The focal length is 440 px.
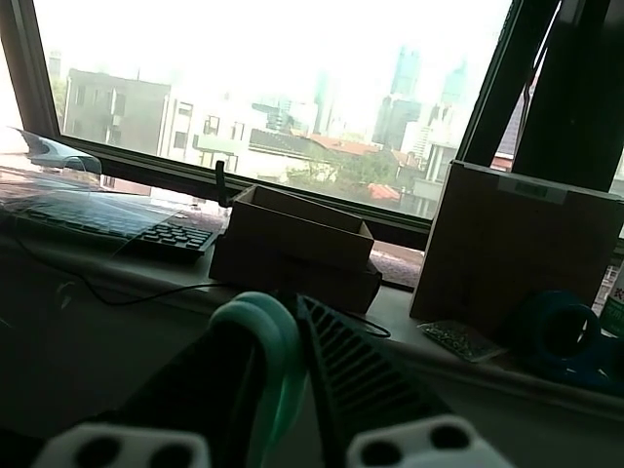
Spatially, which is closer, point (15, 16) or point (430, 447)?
point (430, 447)

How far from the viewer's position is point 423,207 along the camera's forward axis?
933 millimetres

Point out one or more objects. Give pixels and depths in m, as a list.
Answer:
- keyboard [108,224]: 0.580 m
- tape roll [561,332]: 0.514 m

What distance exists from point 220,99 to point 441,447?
936 millimetres

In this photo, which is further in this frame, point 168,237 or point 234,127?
point 234,127

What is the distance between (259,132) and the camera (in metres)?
0.945

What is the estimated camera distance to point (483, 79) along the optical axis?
0.842 m

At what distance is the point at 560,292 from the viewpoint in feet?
1.720

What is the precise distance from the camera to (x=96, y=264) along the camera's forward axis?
0.504m

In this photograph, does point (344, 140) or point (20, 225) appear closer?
point (20, 225)

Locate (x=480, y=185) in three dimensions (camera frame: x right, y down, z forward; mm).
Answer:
(202, -48, 519)

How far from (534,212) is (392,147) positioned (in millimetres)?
431

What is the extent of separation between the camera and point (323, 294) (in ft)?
1.709

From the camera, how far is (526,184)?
20.14 inches

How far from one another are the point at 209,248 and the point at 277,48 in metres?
0.476

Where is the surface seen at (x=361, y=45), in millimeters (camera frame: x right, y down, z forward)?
(103, -353, 861)

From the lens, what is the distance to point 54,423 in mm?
564

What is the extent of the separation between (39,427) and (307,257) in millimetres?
415
